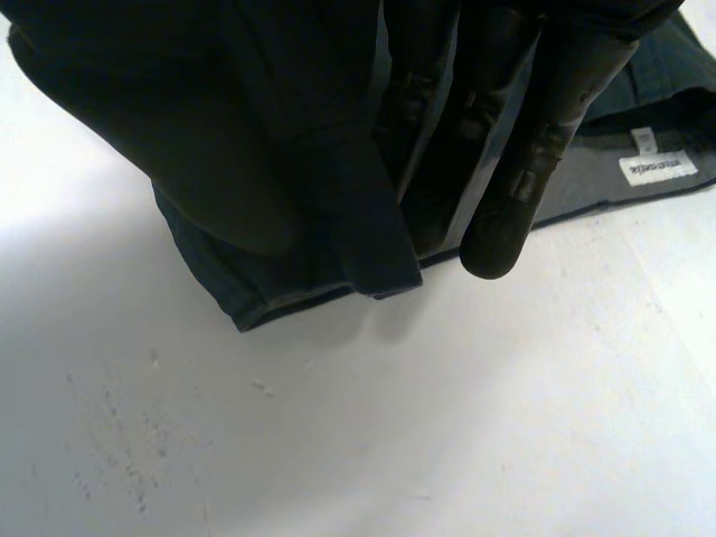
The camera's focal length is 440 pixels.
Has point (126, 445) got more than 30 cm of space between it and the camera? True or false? false
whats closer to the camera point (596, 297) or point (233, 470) point (233, 470)
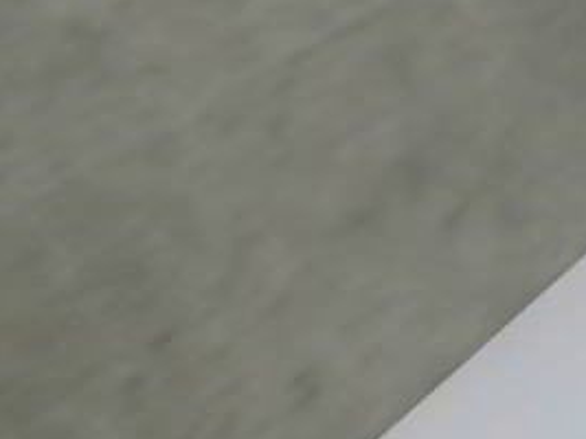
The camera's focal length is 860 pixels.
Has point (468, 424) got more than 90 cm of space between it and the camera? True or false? false
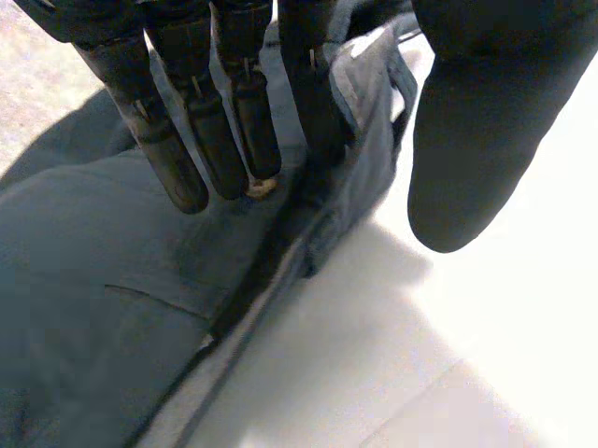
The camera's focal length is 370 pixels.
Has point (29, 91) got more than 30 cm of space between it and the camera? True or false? true
